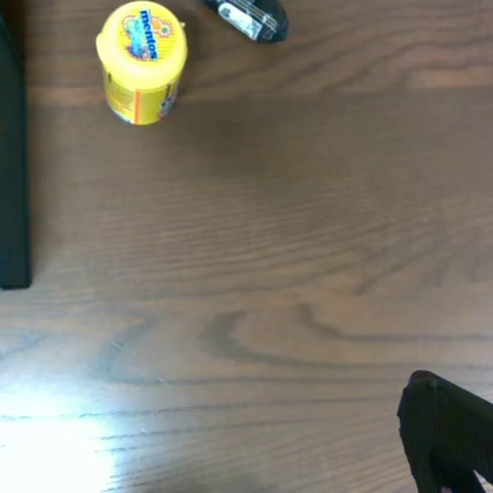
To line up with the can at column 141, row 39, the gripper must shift left.
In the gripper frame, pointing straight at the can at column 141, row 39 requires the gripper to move up.
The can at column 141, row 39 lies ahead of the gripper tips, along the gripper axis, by 24cm.
